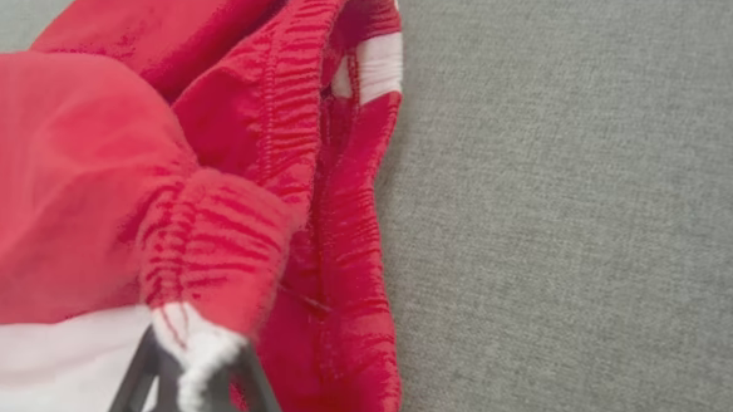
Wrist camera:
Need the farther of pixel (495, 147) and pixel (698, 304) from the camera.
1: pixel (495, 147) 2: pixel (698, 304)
1
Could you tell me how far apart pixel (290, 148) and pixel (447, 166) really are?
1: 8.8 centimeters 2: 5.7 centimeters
2
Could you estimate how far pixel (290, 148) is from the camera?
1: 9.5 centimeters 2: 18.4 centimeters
2
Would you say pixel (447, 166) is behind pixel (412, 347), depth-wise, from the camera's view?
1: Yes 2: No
1
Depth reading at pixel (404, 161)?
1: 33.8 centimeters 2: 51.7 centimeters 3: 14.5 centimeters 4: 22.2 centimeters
4
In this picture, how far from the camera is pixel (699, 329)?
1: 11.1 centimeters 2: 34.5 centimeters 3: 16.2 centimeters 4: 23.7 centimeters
3
